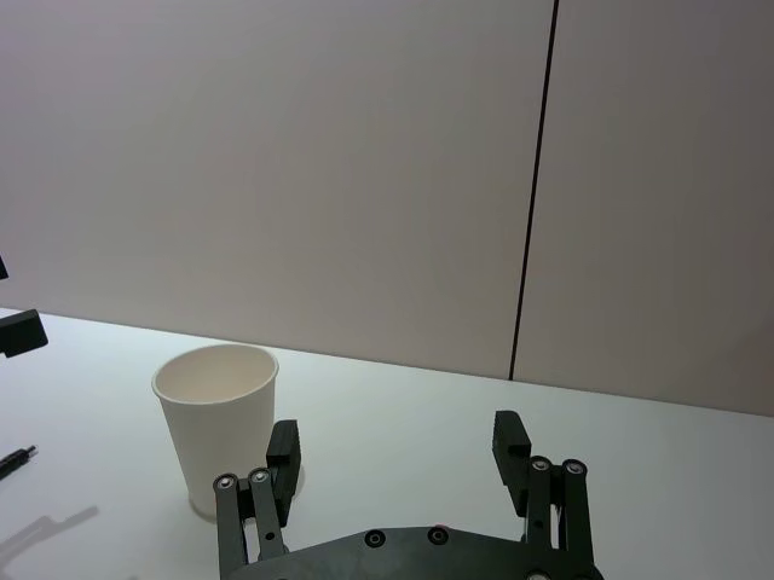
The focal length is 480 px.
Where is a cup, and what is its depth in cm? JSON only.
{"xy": [213, 392], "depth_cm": 39.2}
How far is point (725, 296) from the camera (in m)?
0.47
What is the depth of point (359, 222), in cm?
54.1
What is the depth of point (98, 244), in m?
0.63
